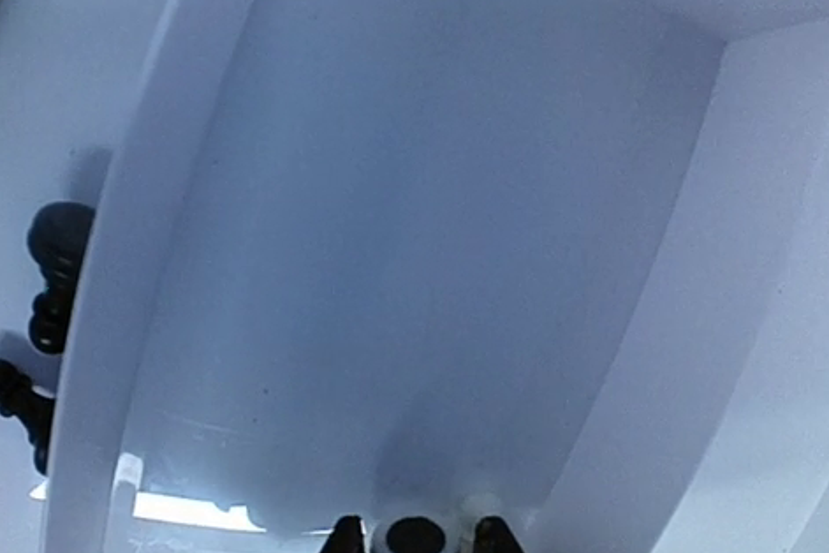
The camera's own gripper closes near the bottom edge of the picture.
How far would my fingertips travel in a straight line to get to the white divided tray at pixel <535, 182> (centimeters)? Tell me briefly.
Roughly 6.5 centimetres.
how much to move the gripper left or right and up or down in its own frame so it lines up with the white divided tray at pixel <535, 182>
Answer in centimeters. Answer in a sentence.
Move the gripper 1.8 centimetres to the right and 5.5 centimetres up.
